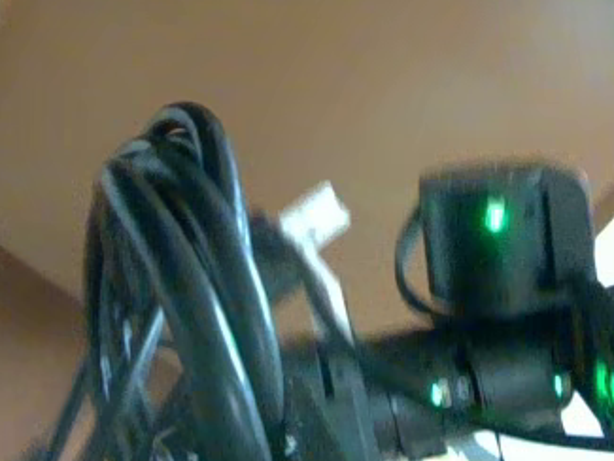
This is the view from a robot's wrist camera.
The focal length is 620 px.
Q1. Could you check which is nearer to the camera, point (537, 184) or point (571, 163)?
A: point (537, 184)
B: point (571, 163)
A1. A: point (537, 184)

Q2. Need depth of point (46, 180) from the camera.
A: 43 centimeters
B: 90 centimeters
C: 186 centimeters
D: 21 centimeters
A2. B: 90 centimeters

Q3. Which of point (577, 193) and point (14, 197) is the camera farther from?
A: point (14, 197)
B: point (577, 193)
A3. A: point (14, 197)

Q4. Let me know the depth of point (365, 386).
A: 26 centimeters
B: 13 centimeters
C: 3 centimeters
D: 7 centimeters
A4. A: 26 centimeters

